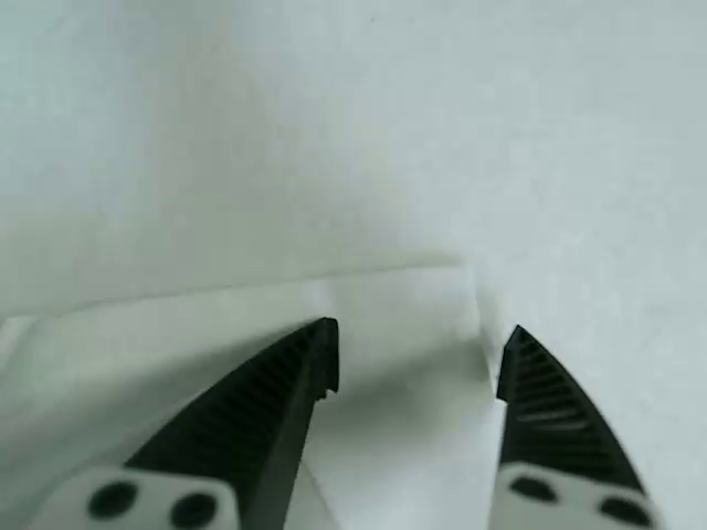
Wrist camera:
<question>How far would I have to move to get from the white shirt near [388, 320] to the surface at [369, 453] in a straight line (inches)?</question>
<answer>1.4 inches</answer>
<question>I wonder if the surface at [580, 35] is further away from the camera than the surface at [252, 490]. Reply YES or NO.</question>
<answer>YES</answer>
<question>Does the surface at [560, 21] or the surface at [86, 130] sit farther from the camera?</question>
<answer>The surface at [560, 21]</answer>
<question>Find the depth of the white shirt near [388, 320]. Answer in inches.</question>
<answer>5.4 inches</answer>
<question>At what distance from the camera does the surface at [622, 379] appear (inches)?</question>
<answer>5.6 inches</answer>
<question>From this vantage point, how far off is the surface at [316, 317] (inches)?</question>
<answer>5.3 inches</answer>
